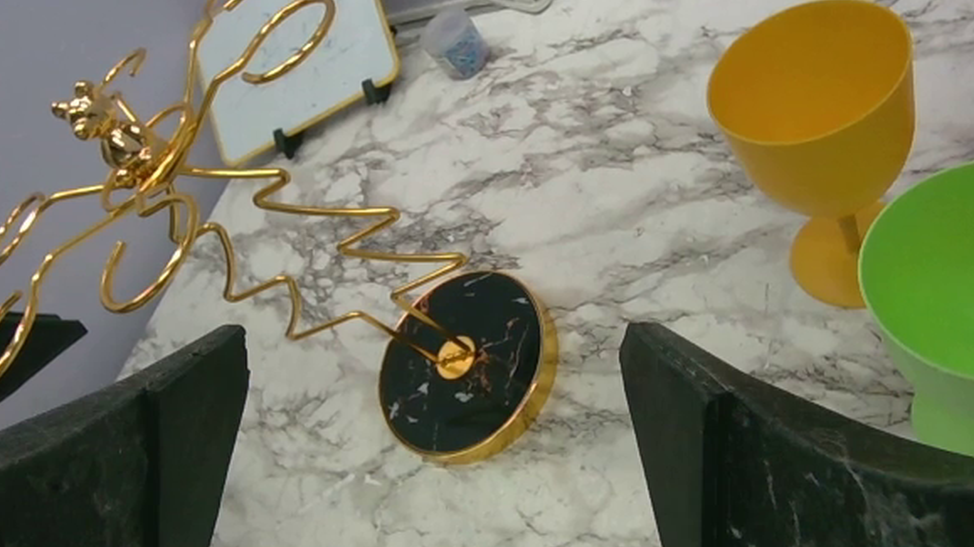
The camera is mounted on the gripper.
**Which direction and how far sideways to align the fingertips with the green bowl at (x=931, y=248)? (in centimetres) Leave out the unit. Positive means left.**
-18.7

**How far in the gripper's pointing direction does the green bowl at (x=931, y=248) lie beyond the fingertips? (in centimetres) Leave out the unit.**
7.8

